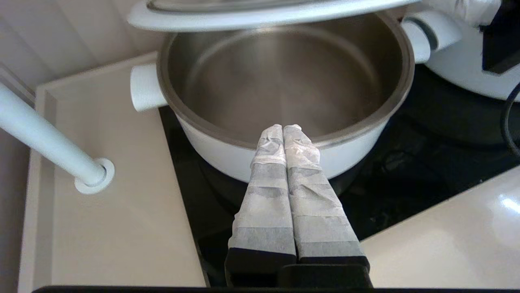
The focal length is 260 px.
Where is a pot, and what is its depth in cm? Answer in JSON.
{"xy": [318, 75], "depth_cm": 44.4}
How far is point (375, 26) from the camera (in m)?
0.389
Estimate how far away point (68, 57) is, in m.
0.472
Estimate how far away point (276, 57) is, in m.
0.474
